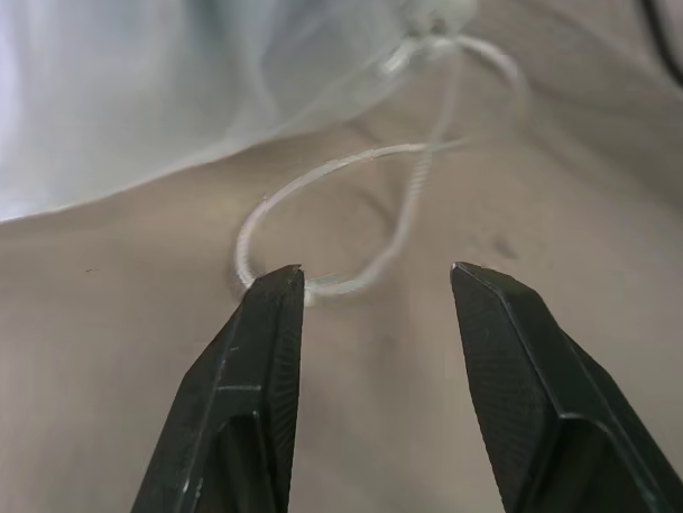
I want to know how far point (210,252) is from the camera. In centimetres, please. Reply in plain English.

Relative to the camera, point (210,252) sits at a depth of 13.2 cm.

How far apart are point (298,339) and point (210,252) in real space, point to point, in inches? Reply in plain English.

Point (298,339) and point (210,252) sit about 2.4 in from each other.

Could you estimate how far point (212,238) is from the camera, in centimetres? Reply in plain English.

The depth of point (212,238) is 13.4 cm.

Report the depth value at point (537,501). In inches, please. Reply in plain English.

Point (537,501) has a depth from the camera of 2.6 in.

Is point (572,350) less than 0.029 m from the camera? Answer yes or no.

no

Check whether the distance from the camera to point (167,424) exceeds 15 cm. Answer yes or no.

no

